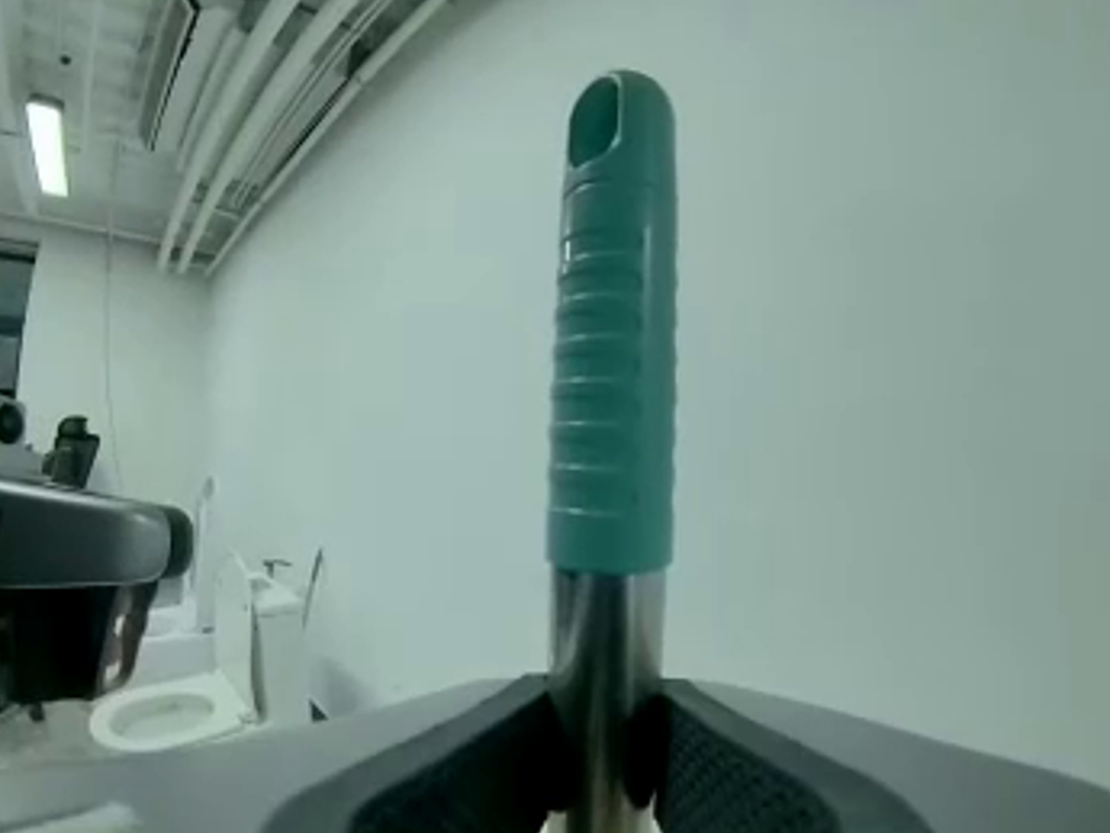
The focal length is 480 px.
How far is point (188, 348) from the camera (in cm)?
311.6
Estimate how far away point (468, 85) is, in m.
1.15
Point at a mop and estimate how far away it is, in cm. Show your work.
Pixel: (619, 332)
Edges: (552, 622), (661, 625)
Size in pixels = √((661 - 552)² + (625 - 622)²) = 109 px
True size ≈ 2.3 cm
Distance = focal length × true size / size in pixels = 480 × 2.3 / 109 = 10.1 cm
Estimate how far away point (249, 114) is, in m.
1.54
